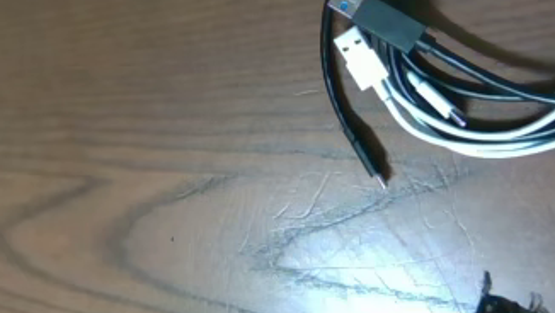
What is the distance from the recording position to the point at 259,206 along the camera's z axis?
28.6 cm

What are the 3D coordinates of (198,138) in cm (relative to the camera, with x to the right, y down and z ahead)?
(-4.2, -0.9, 29.0)

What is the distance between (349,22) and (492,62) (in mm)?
60

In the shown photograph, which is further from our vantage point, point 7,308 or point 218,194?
point 7,308

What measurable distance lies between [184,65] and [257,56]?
1.59 inches

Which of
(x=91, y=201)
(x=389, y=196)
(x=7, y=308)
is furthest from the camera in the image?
(x=7, y=308)

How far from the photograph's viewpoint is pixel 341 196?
27.2 cm

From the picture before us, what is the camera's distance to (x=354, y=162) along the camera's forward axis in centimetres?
26.7

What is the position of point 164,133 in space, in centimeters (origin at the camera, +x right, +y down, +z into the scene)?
(-6.2, -1.2, 29.5)

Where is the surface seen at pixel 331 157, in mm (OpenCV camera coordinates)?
(24, 0, 270)

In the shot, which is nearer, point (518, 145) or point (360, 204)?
point (518, 145)

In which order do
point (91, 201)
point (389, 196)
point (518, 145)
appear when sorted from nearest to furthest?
point (518, 145) < point (389, 196) < point (91, 201)

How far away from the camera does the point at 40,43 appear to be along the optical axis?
0.310 metres

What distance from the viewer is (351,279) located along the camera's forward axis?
0.913ft

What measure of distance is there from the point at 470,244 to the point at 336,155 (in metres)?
0.069

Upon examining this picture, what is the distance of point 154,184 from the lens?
30.3cm

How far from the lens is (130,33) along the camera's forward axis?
290 mm

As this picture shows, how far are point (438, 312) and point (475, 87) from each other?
103mm

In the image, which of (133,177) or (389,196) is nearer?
(389,196)

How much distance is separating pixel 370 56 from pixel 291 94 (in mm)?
44

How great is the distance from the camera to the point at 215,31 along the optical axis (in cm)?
27.6

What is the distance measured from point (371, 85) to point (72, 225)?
7.68 inches

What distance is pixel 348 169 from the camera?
269mm
